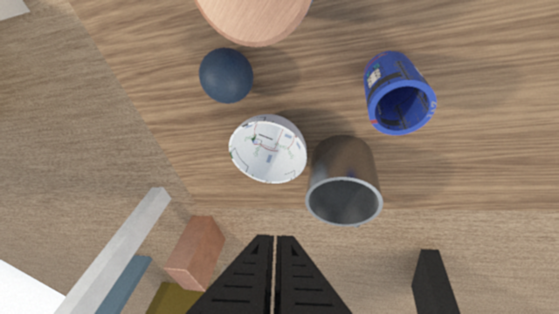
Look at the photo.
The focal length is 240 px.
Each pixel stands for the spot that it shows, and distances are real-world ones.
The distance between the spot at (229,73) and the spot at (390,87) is 5.6 inches.
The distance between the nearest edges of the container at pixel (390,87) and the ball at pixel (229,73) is 4.5 inches.
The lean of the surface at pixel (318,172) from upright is 1°.
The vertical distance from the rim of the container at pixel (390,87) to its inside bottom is 2.8 inches.
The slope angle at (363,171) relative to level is 89°.
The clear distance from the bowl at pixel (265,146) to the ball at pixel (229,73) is 0.9 inches.
